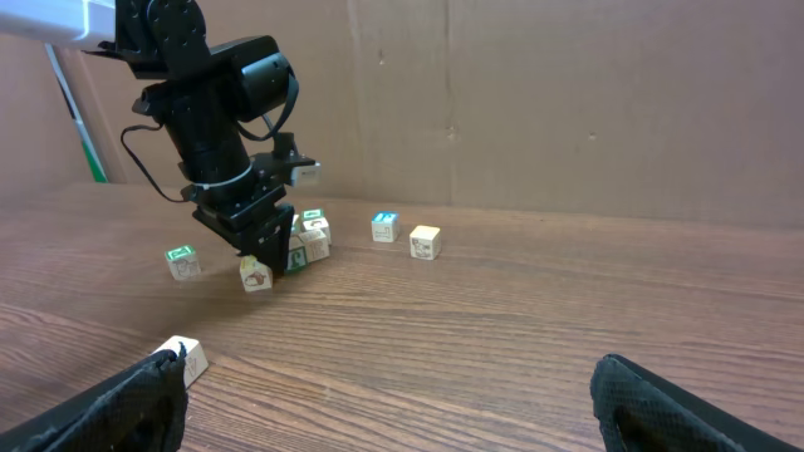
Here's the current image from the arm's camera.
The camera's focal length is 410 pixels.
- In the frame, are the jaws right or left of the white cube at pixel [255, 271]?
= right
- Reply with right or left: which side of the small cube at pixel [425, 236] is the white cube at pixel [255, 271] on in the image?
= left
